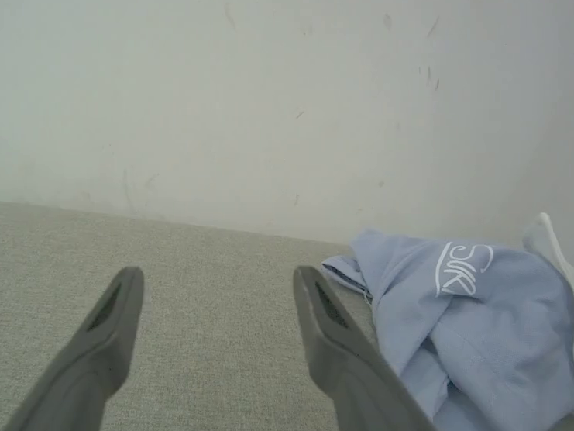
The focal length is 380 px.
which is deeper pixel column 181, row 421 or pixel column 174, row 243 Pixel column 174, row 243 lies farther out.
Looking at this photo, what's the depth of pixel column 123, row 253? The camera is 335 millimetres from pixel column 123, row 253.
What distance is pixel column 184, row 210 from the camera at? The camera is 583 millimetres from pixel column 184, row 210.
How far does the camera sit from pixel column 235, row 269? The camera is 351 millimetres from pixel column 235, row 269.
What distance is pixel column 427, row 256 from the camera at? It's roughly 292 millimetres from the lens.
